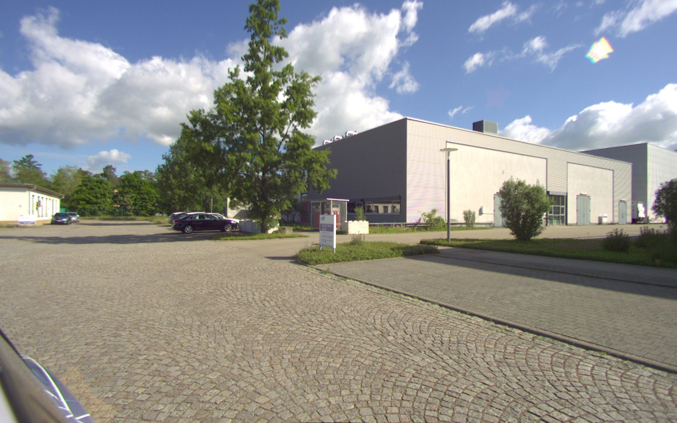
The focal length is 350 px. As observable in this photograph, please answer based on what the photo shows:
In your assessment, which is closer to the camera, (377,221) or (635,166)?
(377,221)

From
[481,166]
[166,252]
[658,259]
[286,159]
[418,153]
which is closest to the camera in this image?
[658,259]

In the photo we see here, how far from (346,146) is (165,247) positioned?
2300 centimetres

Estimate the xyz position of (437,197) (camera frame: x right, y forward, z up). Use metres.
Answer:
(8.76, 29.50, 1.05)

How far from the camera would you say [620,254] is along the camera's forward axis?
9.82m

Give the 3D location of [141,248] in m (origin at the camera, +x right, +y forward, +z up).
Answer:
(-7.89, 14.47, -1.52)

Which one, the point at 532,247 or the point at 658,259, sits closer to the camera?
the point at 658,259

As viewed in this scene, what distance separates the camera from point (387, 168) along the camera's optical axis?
29476 mm

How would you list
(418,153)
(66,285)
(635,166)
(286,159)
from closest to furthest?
(66,285), (286,159), (418,153), (635,166)

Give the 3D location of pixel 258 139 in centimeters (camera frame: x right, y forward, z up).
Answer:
(-402, 1892, 370)

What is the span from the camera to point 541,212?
1554cm

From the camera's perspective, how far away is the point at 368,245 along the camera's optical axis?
11805mm

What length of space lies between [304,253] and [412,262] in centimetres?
306

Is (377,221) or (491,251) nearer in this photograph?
(491,251)

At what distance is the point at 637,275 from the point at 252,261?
354 inches

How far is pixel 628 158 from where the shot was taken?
55312 mm

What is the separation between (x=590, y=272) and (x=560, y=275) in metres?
0.83

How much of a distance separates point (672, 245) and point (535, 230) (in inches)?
254

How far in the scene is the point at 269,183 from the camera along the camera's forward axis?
19.5 m

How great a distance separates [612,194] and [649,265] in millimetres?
48933

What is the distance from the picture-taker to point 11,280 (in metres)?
7.59

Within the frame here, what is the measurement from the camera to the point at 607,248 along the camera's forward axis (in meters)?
11.1

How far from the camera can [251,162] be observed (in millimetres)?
20730
